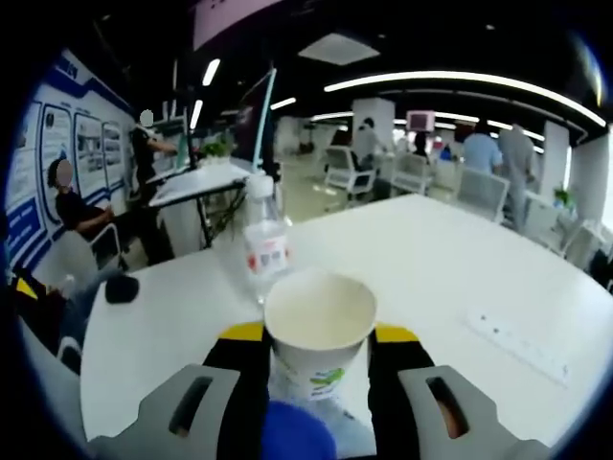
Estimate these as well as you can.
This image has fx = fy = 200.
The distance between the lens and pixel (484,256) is 15.0 inches.
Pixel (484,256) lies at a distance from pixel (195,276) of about 25.6 inches.
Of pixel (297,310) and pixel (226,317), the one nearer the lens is pixel (297,310).
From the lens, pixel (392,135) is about 174.0 inches away.
